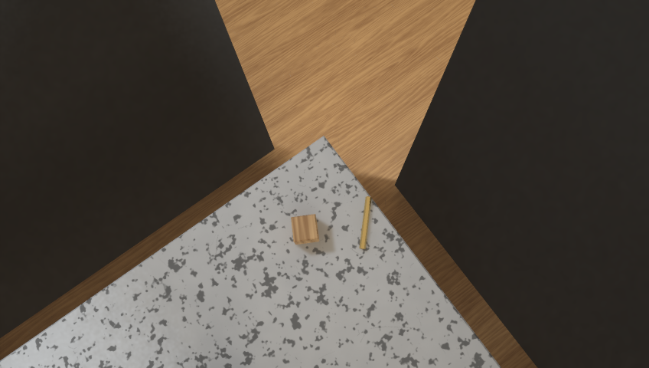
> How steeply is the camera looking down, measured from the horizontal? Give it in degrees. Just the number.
76
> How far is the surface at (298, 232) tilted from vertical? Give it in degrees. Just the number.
90
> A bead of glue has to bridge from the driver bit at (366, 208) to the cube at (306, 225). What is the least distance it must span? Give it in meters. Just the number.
0.049
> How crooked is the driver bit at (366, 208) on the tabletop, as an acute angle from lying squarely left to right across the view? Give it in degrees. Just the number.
82
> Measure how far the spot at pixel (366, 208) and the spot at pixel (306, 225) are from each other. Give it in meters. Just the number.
0.079
